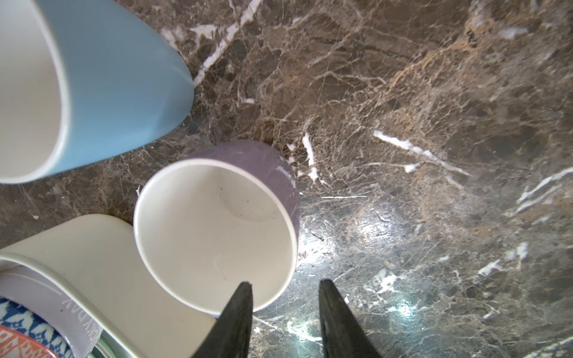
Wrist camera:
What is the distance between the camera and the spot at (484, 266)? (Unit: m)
0.186
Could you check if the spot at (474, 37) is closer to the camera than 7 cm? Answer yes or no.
No.
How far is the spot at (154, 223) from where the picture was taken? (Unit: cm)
11.2
